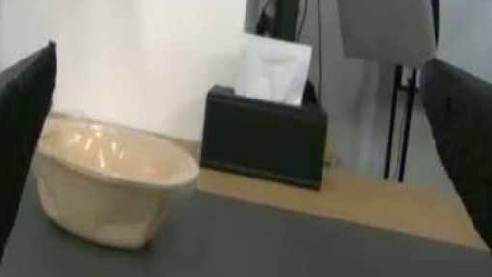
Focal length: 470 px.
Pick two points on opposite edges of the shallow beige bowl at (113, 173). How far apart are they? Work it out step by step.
Real size ≈ 13.1 cm
Opposite edges: (96, 241), (126, 128)
Size in pixels = √((126 − 96)² + (241 − 128)²) = 117 px
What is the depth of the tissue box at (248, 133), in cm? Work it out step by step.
Real size ≈ 19.7 cm
Opposite edges: (203, 124), (324, 149)
Size in pixels = √((324 − 203)² + (149 − 124)²) = 124 px
Depth = focal length × real size ÷ size in pixels = 470 × 19.7 ÷ 124 = 74.7 cm
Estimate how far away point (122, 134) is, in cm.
57.4
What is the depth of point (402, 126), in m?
2.893
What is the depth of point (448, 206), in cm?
79.8
